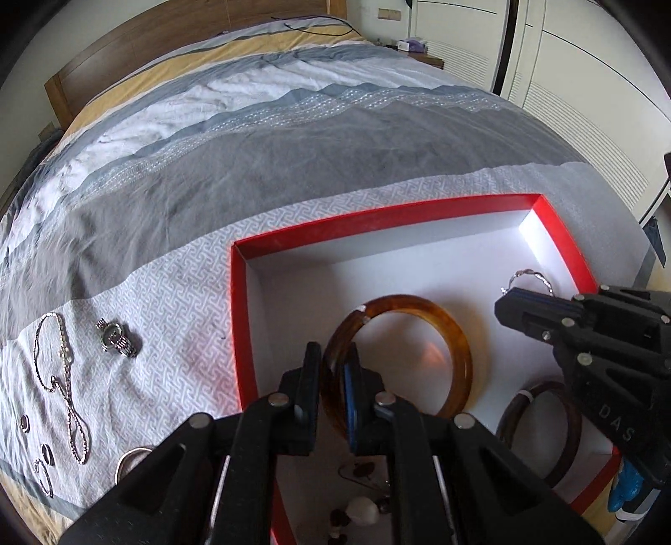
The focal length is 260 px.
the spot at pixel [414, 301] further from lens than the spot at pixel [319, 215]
No
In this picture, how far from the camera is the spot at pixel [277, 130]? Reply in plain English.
The spot at pixel [277, 130] appears at a camera distance of 23.6 centimeters.
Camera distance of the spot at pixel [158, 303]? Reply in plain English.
The camera depth at the spot at pixel [158, 303] is 14.2 centimeters.
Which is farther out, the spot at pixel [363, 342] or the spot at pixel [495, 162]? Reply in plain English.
Between the spot at pixel [363, 342] and the spot at pixel [495, 162], the greater distance from the camera belongs to the spot at pixel [495, 162].
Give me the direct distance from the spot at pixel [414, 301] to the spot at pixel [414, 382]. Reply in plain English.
Straight-line distance, the spot at pixel [414, 301] to the spot at pixel [414, 382]: 4.1 centimeters.
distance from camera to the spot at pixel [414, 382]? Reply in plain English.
The picture puts the spot at pixel [414, 382] at a depth of 11.6 centimeters.
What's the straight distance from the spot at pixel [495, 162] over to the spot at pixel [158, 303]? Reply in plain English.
The spot at pixel [158, 303] lies at a distance from the spot at pixel [495, 162] of about 31.3 centimeters.
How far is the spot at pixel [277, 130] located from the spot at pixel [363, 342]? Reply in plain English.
From the spot at pixel [277, 130] to the spot at pixel [363, 342] it is 23.3 centimeters.
